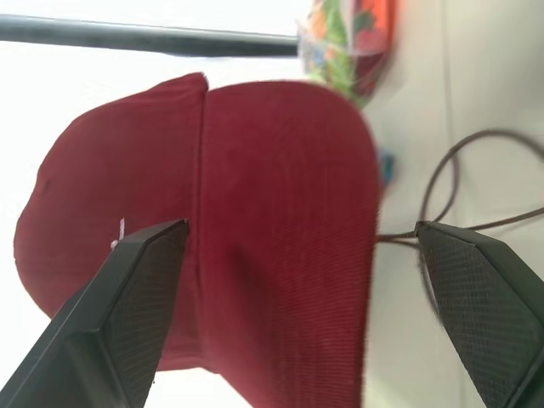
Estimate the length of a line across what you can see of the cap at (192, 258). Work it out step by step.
True span: about 12.9 cm
Edge pixels: (183, 368), (208, 88)
Span in the image = sqrt((208 - 183)^2 + (368 - 88)^2) = 281 px
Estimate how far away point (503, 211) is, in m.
0.224
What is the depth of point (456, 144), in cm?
28.2
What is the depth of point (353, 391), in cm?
7.9
